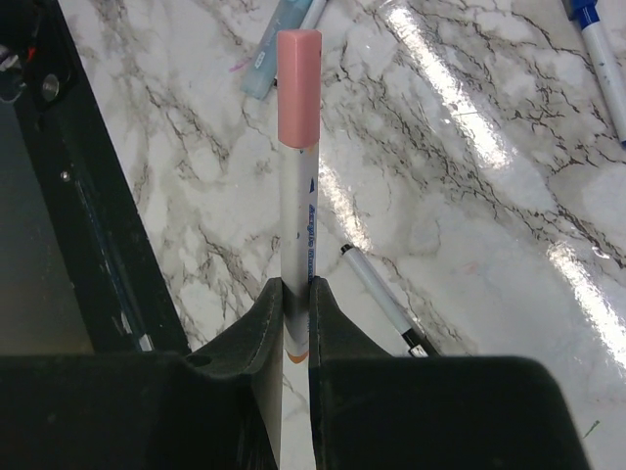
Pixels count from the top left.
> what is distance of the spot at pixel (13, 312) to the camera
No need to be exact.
46 centimetres.
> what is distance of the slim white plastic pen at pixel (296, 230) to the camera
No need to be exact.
13 centimetres.
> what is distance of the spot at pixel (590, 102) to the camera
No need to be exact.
21 centimetres.
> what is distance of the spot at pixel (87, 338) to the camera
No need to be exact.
40 centimetres.
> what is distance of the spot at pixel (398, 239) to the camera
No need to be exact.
26 centimetres.
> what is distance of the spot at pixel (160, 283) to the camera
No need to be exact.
36 centimetres.
